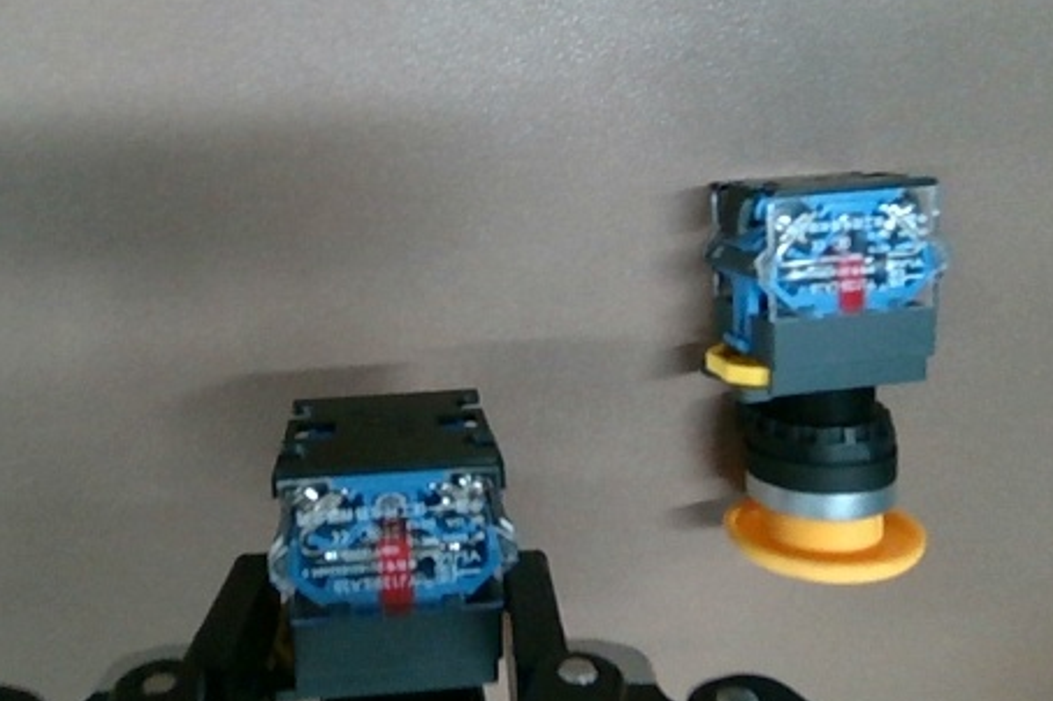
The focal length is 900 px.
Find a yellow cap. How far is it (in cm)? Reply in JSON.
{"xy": [868, 548], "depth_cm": 17.3}
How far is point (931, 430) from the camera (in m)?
0.203
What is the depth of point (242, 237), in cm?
17.9
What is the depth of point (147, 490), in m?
0.187
